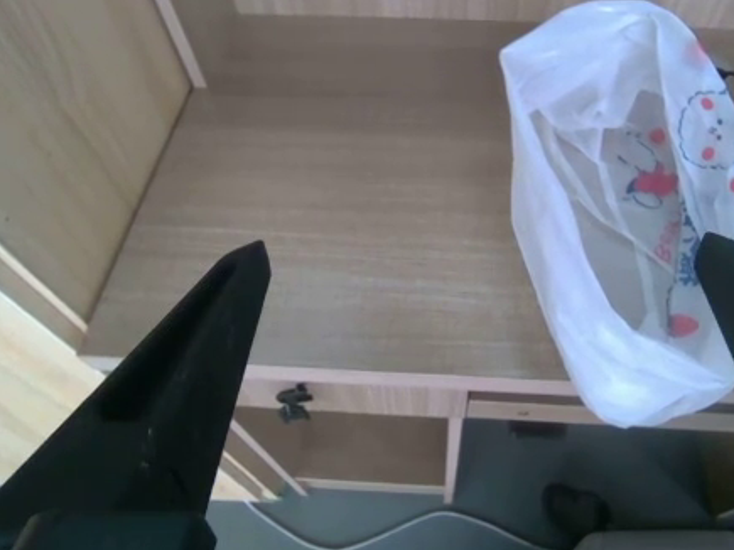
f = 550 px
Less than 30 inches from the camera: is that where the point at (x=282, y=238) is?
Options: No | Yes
Yes

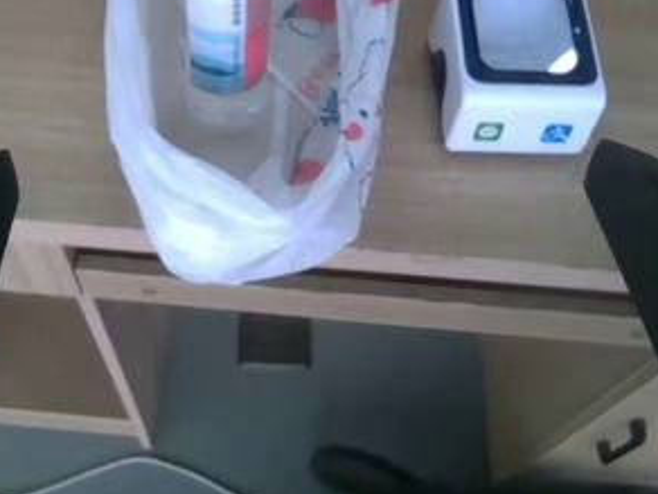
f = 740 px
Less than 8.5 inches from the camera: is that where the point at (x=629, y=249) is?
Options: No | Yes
Yes

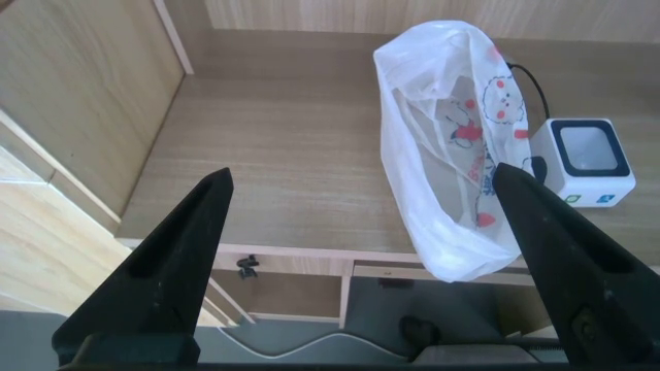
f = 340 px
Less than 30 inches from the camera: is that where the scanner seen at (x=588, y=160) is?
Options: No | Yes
Yes

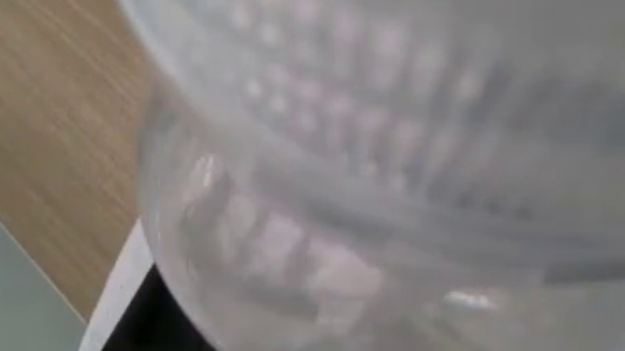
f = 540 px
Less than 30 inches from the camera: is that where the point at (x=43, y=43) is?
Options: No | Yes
Yes

